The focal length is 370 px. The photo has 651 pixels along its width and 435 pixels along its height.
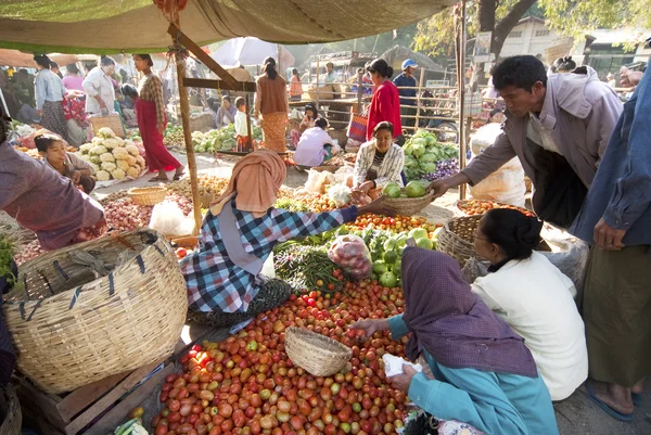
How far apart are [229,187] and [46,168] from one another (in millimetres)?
1473

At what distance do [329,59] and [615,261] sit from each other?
83.1 feet

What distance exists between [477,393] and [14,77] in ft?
50.4

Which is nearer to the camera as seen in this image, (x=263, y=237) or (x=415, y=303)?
(x=415, y=303)

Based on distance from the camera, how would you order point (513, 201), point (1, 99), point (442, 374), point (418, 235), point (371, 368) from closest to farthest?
point (442, 374), point (371, 368), point (418, 235), point (513, 201), point (1, 99)

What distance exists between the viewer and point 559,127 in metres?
2.43

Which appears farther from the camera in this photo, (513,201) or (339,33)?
(513,201)

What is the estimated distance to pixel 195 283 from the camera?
258 centimetres

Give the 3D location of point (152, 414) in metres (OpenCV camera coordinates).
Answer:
(-0.99, 1.13, 2.13)

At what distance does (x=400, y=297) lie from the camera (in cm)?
305

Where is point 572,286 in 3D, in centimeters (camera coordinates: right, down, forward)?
(155, 44, 234)

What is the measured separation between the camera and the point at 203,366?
233 centimetres

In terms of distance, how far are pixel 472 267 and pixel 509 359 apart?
1.09m

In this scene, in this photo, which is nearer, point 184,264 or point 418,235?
point 184,264

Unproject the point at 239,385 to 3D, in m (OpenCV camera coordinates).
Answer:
(-0.51, 0.99, 2.18)

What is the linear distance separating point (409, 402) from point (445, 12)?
16430 millimetres

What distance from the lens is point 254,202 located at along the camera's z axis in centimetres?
235

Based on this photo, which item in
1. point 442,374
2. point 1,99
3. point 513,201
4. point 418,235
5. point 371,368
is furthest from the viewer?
point 1,99

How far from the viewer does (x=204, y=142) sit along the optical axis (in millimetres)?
10492

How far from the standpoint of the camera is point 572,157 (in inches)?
98.2

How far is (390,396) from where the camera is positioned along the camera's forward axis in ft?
7.14

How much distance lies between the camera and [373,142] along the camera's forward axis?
493 cm

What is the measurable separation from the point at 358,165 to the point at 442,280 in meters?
3.56
